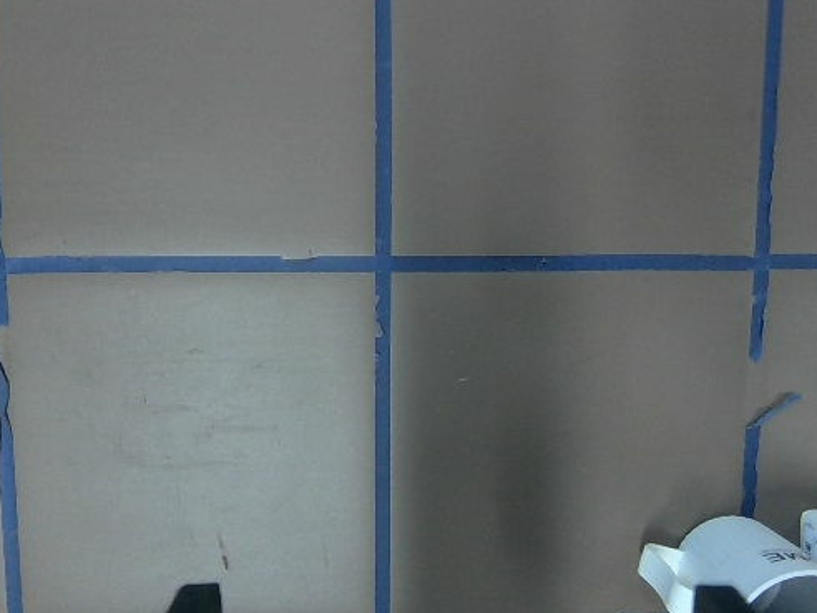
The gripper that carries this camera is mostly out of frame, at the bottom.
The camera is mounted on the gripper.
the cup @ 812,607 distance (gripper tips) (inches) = 15.8
